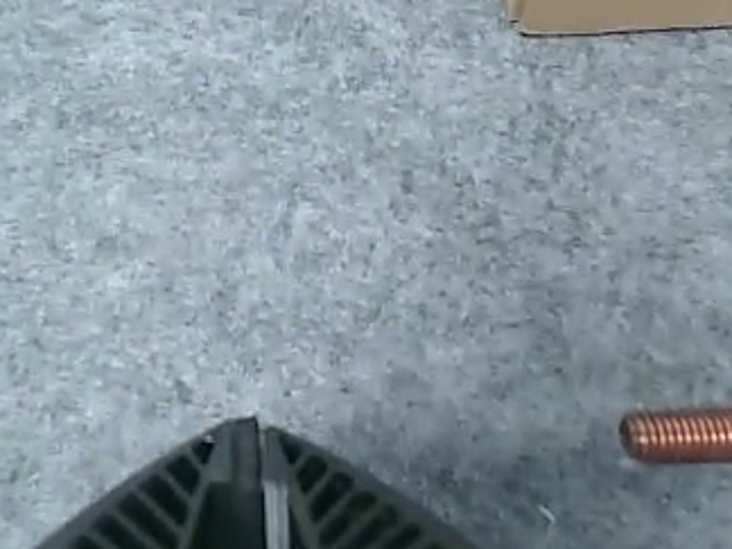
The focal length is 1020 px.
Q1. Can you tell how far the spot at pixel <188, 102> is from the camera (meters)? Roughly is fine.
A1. about 0.16 m

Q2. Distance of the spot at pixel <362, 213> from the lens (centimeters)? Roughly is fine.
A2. about 16 cm

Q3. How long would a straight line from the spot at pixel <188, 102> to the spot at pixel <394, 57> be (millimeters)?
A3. about 35 mm

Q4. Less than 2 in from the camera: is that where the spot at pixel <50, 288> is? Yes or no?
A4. no

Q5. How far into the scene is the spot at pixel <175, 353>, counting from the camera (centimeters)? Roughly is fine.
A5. about 14 cm

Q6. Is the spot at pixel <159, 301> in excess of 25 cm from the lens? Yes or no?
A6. no

